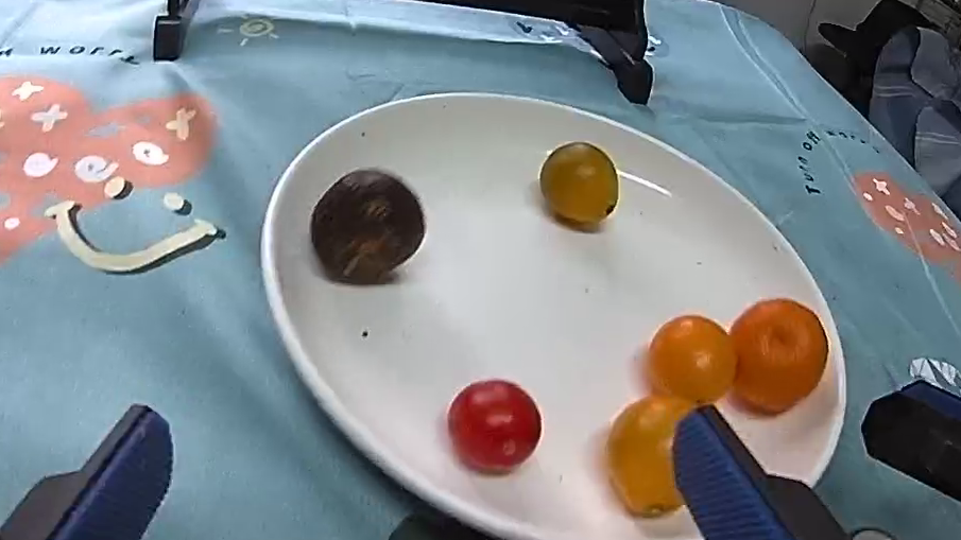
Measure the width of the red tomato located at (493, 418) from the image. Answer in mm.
29 mm
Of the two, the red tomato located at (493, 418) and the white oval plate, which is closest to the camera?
The red tomato
